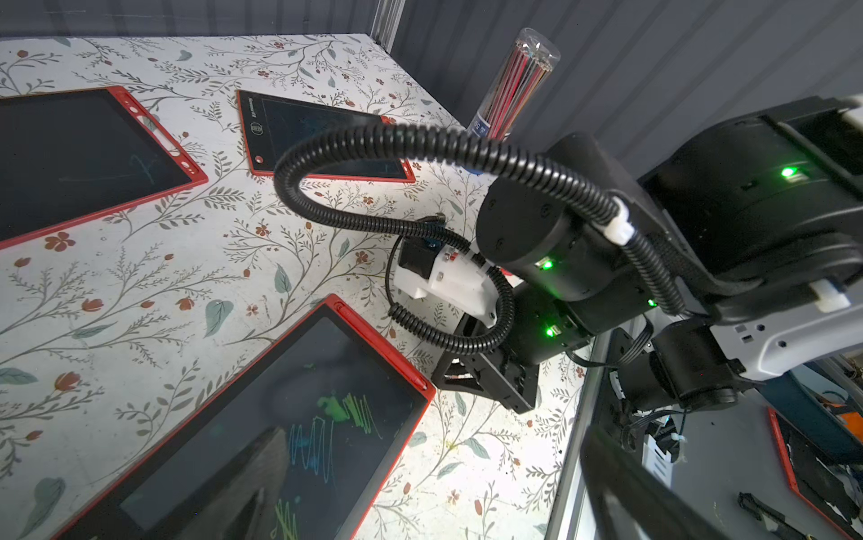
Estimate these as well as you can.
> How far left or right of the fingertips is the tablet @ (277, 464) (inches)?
left by 1.8
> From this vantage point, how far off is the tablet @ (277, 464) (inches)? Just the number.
3.6
